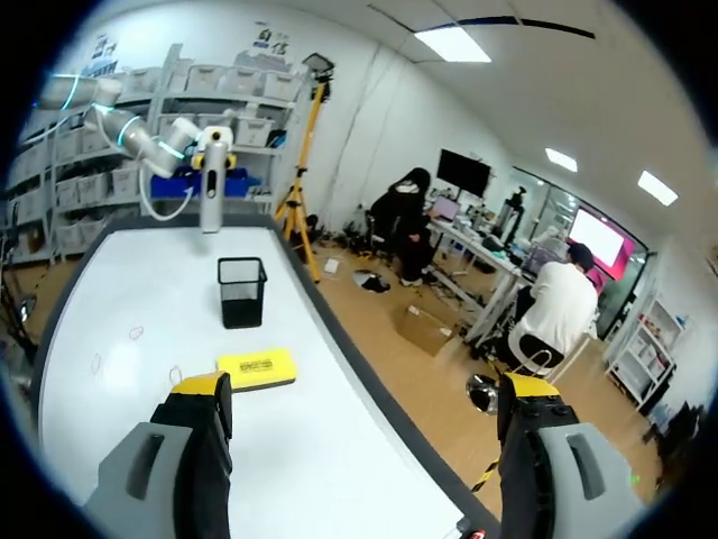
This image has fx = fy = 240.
**depth of the point at (x=543, y=176)**
Approximately 3.99 meters

**Distance, the point at (x=390, y=109) to the point at (x=543, y=176)?**
Approximately 4.11 meters

**what is distance between the point at (x=467, y=346) and the point at (x=269, y=96)**
Approximately 2.60 meters

**Depth of the point at (x=476, y=329) from the viewer?**
Approximately 1.79 meters

